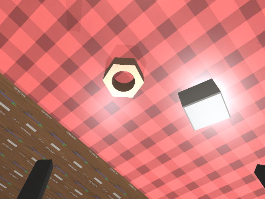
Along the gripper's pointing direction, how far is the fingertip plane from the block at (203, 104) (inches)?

1.9 inches

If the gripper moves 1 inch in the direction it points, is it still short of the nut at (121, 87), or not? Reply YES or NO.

YES

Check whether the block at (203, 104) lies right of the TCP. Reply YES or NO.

YES

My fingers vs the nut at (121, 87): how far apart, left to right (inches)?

Left 0.7 inches

